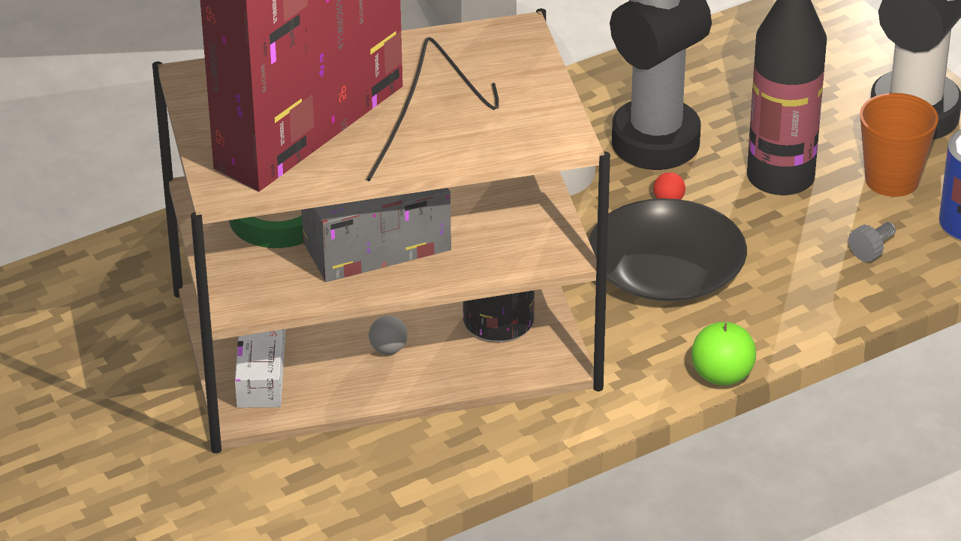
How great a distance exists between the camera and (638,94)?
3216mm

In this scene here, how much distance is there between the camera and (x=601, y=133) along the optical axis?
330.0cm

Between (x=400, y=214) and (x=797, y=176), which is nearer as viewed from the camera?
(x=400, y=214)

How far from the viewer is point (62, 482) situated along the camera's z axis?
112.72 inches

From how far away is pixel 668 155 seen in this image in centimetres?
323.2

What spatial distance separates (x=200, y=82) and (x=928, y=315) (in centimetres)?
80.3

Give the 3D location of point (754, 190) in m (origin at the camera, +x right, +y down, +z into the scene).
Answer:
(0.303, -0.089, 3.218)

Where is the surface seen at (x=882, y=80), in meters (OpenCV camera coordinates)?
(0.459, -0.216, 3.317)

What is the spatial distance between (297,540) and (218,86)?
45.0 centimetres

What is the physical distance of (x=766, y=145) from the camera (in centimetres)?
317.5

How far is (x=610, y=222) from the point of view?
3.135 m

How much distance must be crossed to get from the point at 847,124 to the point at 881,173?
139 millimetres

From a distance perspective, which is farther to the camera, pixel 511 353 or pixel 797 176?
pixel 797 176

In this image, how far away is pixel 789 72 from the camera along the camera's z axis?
3105 millimetres

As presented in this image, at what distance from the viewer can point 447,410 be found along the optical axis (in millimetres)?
2938

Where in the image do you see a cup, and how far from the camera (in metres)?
(896, 141), 3.145 metres

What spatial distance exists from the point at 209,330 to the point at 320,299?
116mm
